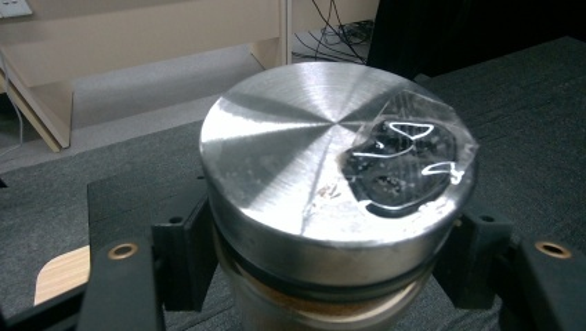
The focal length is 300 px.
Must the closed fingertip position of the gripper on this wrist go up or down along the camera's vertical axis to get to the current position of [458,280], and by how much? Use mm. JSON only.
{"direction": "down", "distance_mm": 23}

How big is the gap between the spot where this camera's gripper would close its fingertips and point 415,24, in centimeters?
97.7

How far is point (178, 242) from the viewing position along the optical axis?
72 mm

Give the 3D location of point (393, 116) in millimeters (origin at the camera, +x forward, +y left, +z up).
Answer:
(74, -25, 12)

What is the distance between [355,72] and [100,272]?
80mm

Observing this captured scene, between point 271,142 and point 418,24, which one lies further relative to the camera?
point 418,24

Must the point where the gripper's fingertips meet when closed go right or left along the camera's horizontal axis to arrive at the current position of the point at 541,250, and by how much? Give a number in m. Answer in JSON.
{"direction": "right", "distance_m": 0.045}

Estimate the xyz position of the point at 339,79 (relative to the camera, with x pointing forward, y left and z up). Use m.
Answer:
(0.084, -0.013, 0.024)

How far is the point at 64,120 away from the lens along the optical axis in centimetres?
147.8

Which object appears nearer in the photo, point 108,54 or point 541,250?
point 541,250

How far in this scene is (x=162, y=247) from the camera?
7.2 cm

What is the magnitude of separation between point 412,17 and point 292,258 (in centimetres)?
102.1

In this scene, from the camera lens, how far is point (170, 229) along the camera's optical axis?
0.234ft

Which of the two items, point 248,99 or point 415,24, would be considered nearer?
point 248,99

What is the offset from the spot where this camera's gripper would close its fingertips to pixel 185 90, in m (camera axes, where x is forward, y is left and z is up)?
(1.630, 0.634, 0.449)

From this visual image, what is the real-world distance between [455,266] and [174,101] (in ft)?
5.818

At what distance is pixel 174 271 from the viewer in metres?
0.074

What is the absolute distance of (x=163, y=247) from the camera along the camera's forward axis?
0.238 feet

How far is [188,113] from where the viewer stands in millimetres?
1586

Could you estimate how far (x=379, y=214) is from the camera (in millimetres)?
57

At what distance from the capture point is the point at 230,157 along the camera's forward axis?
65 millimetres

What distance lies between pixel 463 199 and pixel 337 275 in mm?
29

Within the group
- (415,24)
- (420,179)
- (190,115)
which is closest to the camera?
(420,179)

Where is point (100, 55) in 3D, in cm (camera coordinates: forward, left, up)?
(121.6, 78.8, 45.1)

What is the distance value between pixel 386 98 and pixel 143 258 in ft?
0.229

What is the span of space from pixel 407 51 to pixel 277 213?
3.442ft

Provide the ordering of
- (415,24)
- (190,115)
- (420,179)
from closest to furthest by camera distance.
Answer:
(420,179), (415,24), (190,115)
